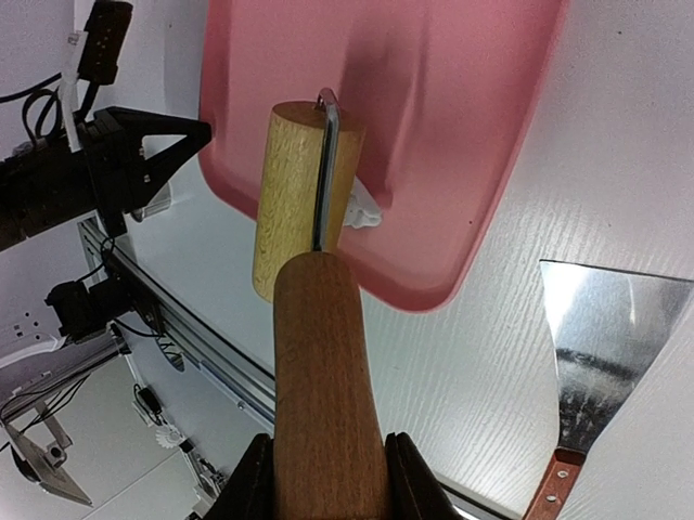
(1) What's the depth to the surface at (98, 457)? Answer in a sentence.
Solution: That's 123.7 centimetres.
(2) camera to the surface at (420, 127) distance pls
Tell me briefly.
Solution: Estimated at 17.6 centimetres.
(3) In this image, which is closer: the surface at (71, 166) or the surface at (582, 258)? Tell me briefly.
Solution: The surface at (582, 258), I think.
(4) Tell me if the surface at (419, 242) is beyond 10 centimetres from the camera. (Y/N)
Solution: Y
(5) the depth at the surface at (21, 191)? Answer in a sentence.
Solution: Its depth is about 16.9 centimetres.
